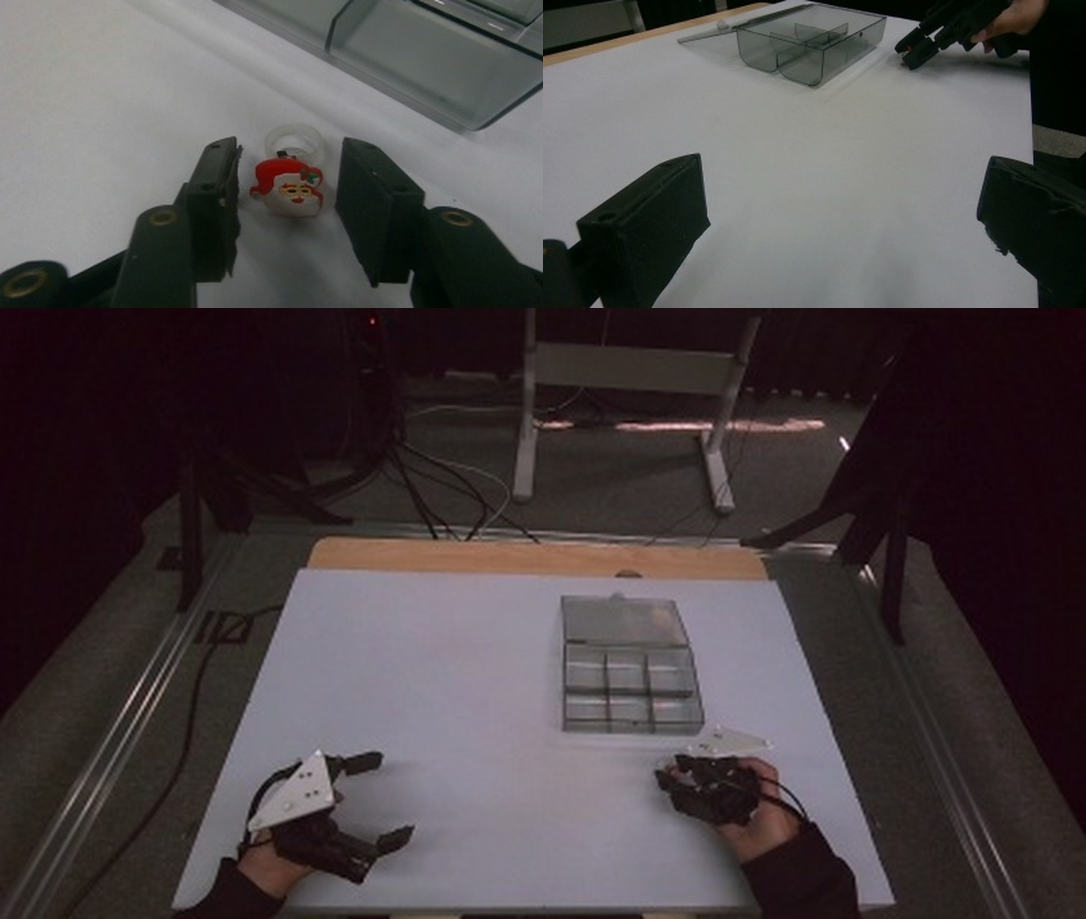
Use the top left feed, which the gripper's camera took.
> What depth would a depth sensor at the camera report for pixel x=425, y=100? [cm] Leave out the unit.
12.2
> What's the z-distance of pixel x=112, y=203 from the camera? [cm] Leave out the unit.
11.0
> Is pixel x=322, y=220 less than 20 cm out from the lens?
yep
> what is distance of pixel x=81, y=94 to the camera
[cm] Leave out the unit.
12.6
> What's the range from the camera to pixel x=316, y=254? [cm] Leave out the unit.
10.6
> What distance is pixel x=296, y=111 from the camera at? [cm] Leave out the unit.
12.8
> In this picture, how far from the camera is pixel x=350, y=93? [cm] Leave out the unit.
13.2
